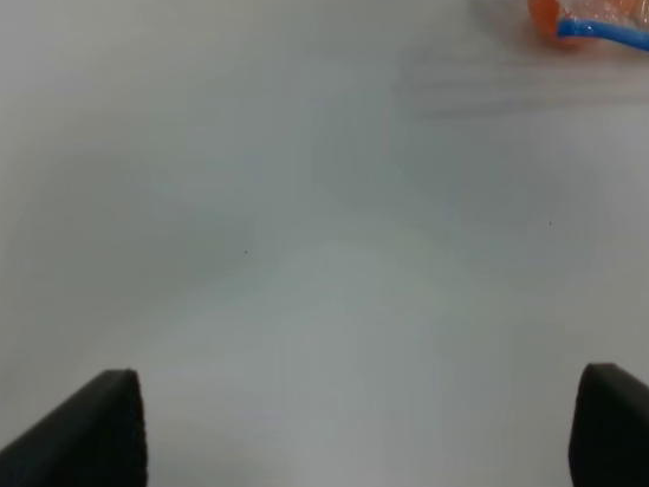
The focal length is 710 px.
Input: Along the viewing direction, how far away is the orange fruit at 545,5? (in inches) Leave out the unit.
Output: 19.9
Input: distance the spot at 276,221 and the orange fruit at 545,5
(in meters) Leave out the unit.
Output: 0.253
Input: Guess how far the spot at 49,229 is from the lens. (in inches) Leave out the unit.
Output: 16.6
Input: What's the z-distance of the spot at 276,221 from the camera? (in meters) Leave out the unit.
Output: 0.429
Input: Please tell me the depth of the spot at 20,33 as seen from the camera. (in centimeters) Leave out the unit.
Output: 52.1
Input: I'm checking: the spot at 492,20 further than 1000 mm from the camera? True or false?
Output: false
